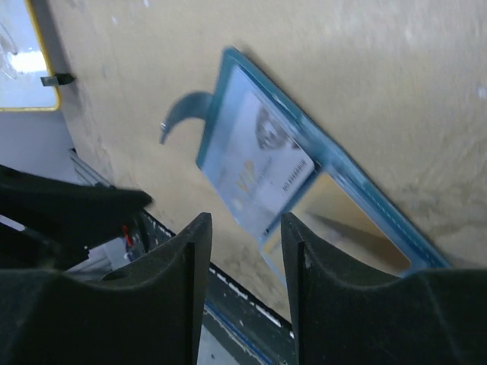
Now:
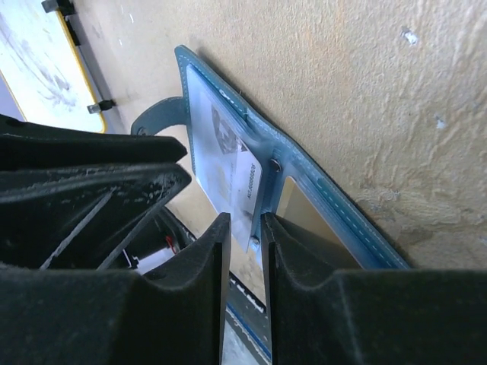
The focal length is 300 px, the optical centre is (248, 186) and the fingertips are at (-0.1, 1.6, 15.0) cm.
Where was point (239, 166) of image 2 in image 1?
[281, 162]
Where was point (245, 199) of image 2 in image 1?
[277, 191]
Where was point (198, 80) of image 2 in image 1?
[249, 82]
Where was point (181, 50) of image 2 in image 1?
[232, 52]
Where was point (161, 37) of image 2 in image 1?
[190, 31]
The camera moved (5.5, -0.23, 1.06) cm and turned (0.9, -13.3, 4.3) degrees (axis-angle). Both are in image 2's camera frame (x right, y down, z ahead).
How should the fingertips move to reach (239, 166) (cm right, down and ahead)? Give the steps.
In image 1: (281, 162)
Lens distortion: small
Without the rotation = (281, 162) rotated by (-0.9, 13.3, -4.3) degrees = (353, 160)
Shift in x = 353 - 239 = 114 px
Pixels from centre = 353 - 248 = 105 px
Depth = (focal length * move right - pixels from centre * move ahead) / shift = (300 * 5.5 - 105 * 1.06) / 114 = (1650 - 111.3) / 114 = 1538.7 / 114 = 13.5 cm
Right of the camera = (x - centre x) * depth / focal length = (239 - 248) * 13.5 / 300 = -0.4 cm
Down from the camera = (y - centre y) * depth / focal length = (166 - 186) * 13.5 / 300 = -0.9 cm
Offset = (right, down, depth) - fingertips = (-0.4, -0.9, 13.5) - (-0.1, 1.6, 15.0) = (-0.3, -2.5, -1.5) cm
Between the fingers? no
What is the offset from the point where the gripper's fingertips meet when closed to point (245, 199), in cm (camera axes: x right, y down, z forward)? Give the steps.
In image 1: (277, 191)
Lens distortion: small
Without the rotation = (277, 191) rotated by (-0.9, 13.3, -4.3) degrees = (351, 191)
Shift in x = 351 - 245 = 106 px
Pixels from centre = 351 - 248 = 103 px
Depth = (focal length * move right - pixels from centre * move ahead) / shift = (300 * 5.5 - 103 * 1.06) / 106 = (1650 - 109.18) / 106 = 1540.82 / 106 = 14.5 cm
Right of the camera = (x - centre x) * depth / focal length = (245 - 248) * 14.5 / 300 = -0.1 cm
Down from the camera = (y - centre y) * depth / focal length = (199 - 186) * 14.5 / 300 = 0.6 cm
Offset = (right, down, depth) - fingertips = (-0.1, 0.6, 14.5) - (-0.1, 1.6, 15.0) = (0.0, -1.0, -0.5) cm
Between the fingers? yes
